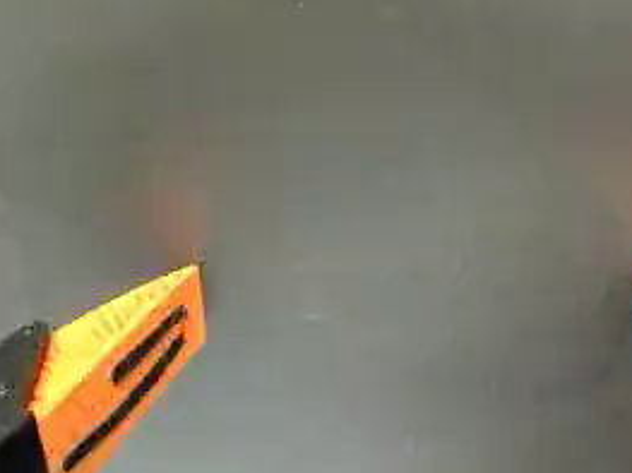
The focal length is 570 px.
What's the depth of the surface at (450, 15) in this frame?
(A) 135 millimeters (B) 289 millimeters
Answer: (A) 135 millimeters
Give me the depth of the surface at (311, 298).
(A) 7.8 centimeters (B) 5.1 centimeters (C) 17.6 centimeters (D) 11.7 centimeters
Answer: (C) 17.6 centimeters
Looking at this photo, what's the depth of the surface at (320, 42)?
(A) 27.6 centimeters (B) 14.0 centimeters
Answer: (B) 14.0 centimeters
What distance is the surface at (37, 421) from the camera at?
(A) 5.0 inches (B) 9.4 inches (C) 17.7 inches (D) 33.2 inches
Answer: (A) 5.0 inches
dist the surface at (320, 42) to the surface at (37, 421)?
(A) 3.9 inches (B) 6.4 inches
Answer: (A) 3.9 inches
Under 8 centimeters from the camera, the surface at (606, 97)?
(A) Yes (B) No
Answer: (B) No
